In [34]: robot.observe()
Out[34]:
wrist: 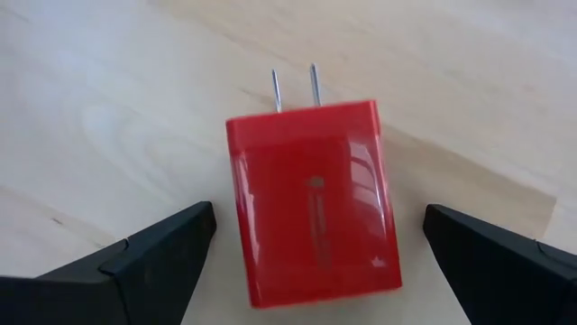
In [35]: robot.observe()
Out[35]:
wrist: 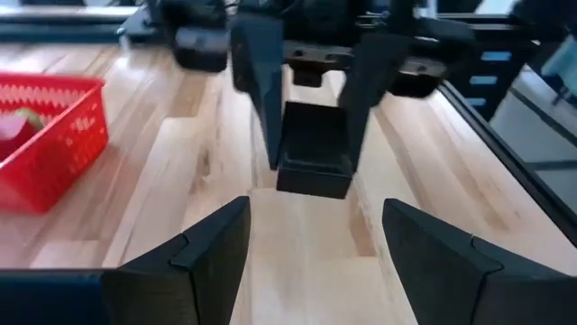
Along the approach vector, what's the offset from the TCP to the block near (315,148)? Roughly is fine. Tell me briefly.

4 cm.

